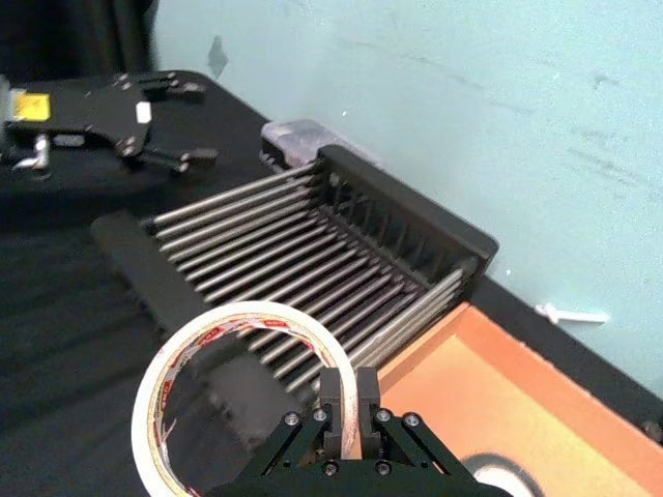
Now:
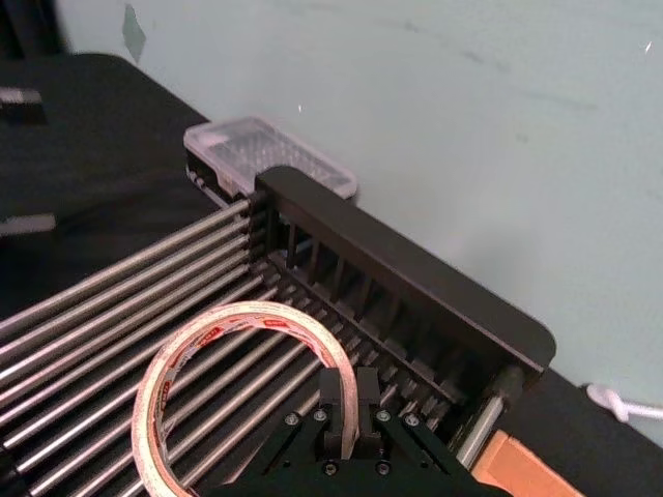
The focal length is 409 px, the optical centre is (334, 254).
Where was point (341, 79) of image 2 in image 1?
[376, 92]
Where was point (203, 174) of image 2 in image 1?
[274, 155]
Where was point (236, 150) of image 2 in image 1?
[298, 139]
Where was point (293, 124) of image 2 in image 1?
[339, 125]
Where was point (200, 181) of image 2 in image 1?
[271, 160]
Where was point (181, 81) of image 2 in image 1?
[252, 92]
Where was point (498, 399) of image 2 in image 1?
[459, 270]
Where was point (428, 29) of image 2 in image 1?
[434, 61]
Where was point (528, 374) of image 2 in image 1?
[479, 261]
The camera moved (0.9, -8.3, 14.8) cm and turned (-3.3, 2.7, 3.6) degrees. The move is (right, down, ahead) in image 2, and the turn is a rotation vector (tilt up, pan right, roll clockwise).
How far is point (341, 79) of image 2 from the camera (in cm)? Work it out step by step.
In image 1: (376, 92)
Lens distortion: small
Corrected for the turn = (376, 92) rotated by (3.3, -2.7, -3.6) degrees = (346, 63)
Shift in y = 63 − 79 = -16 px
Pixels from centre = 63 − 254 = -191 px
Depth = (focal length × move down − pixels from centre × move ahead) ÷ shift = (409 × (-8.3) − (-191) × 14.8) ÷ (-16) = (-3394.7 − (-2826.8)) ÷ (-16) = -567.9 ÷ (-16) = 35.5 cm
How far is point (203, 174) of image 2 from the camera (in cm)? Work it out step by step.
In image 1: (274, 155)
Lens distortion: small
Corrected for the turn = (274, 155) rotated by (3.3, -2.7, -3.6) degrees = (246, 133)
Shift in x = 246 − 203 = 43 px
Pixels from centre = 246 − 334 = -88 px
Depth = (focal length × move right − pixels from centre × move ahead) ÷ shift = (409 × 0.9 − (-88) × 14.8) ÷ 43 = (368.1 − (-1302.4)) ÷ 43 = 1670.5 ÷ 43 = 38.8 cm
